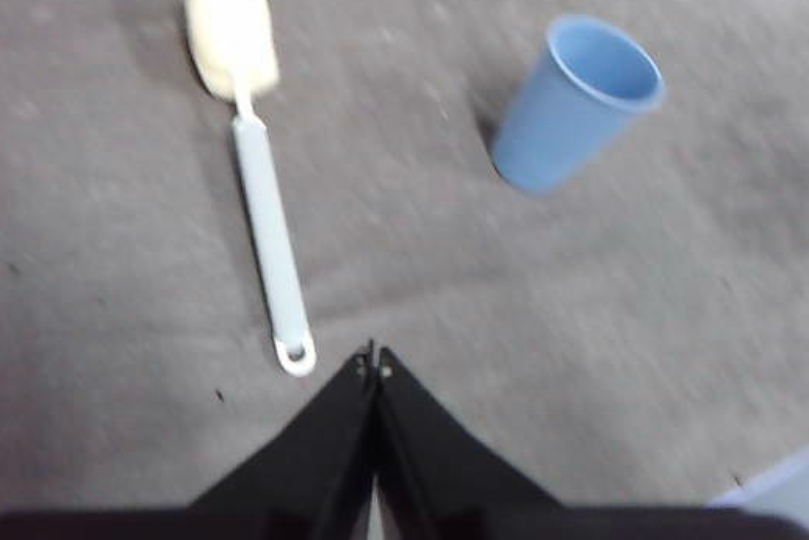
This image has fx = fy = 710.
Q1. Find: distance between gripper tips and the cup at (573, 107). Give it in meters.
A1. approximately 0.343 meters

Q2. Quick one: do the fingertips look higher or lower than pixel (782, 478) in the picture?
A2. higher

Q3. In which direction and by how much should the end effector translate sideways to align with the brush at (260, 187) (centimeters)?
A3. left: 6.6 centimeters

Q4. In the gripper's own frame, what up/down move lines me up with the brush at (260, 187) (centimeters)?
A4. down: 5.1 centimeters

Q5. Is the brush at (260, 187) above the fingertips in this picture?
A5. yes

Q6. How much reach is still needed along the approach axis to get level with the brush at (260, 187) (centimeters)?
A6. approximately 28.2 centimeters

